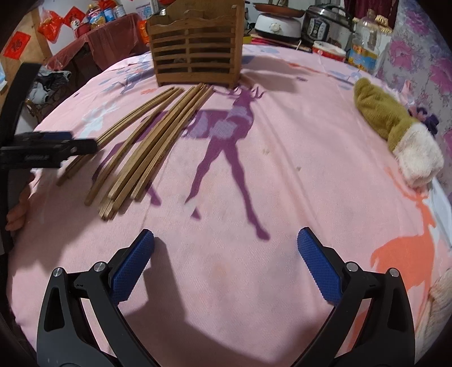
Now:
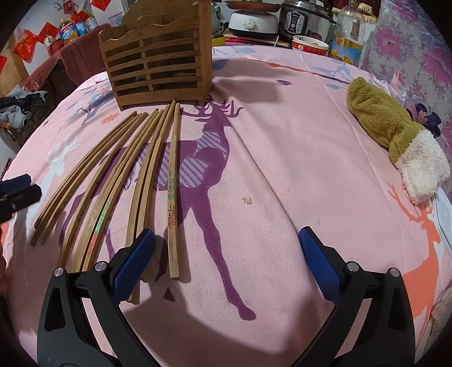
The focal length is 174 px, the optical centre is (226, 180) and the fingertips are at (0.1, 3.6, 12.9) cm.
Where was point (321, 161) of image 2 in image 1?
[325, 135]
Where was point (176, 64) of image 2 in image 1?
[214, 52]
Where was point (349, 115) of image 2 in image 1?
[355, 110]
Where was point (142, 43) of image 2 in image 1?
[187, 31]
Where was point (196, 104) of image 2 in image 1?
[226, 87]
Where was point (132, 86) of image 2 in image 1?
[172, 66]
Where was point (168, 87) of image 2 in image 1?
[204, 71]
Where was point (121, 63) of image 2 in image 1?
[166, 46]
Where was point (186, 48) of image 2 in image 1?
[223, 40]
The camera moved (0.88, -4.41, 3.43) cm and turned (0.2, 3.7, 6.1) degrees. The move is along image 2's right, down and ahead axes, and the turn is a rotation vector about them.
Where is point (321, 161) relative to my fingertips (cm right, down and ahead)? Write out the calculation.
Match in image 1: (325, 135)
Lens distortion: too large to triangulate
Estimated depth ≈ 14.2 cm
Right of the camera ≈ 8.7 cm
Down from the camera ≈ -1.7 cm
Offset = (right, down, depth) - fingertips = (8.7, -1.7, 14.2) - (0.1, 3.6, 12.9) = (8.6, -5.3, 1.3) cm
Between the fingers? no
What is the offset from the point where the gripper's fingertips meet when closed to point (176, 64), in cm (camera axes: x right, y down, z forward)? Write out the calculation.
Match in image 1: (214, 52)
Lens distortion: too large to triangulate
Estimated depth ≈ 16.8 cm
Right of the camera ≈ -5.9 cm
Down from the camera ≈ -13.8 cm
Offset = (right, down, depth) - fingertips = (-5.9, -13.8, 16.8) - (0.1, 3.6, 12.9) = (-6.0, -17.4, 3.9) cm
Between the fingers? no
